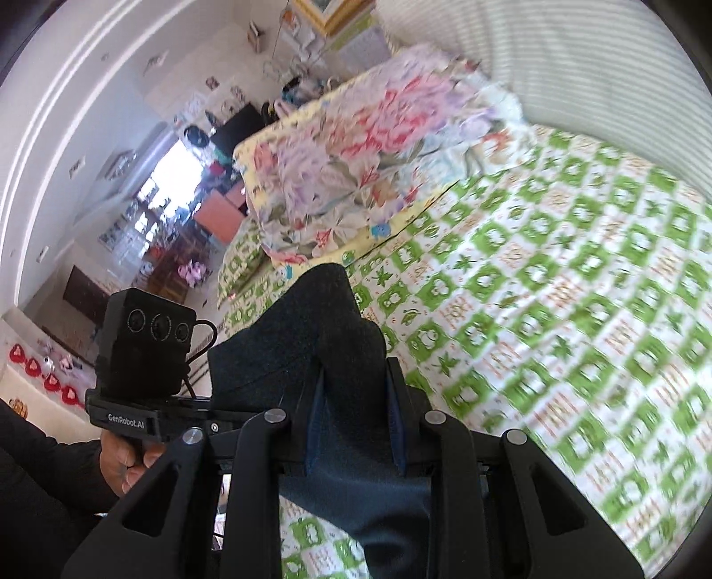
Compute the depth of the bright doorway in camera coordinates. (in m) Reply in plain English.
The bright doorway sits about 3.54m away.
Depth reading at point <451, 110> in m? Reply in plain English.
The camera is 0.29m from point <451, 110>.
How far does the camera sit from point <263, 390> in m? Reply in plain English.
It's roughly 0.14m from the lens.
